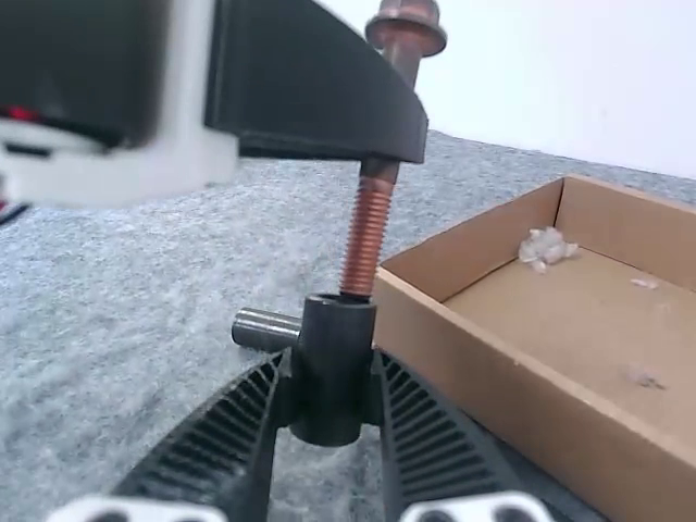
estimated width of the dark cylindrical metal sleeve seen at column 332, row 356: 18 millimetres
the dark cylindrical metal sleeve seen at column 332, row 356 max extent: 35 millimetres
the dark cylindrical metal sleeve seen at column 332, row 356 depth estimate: 111 millimetres
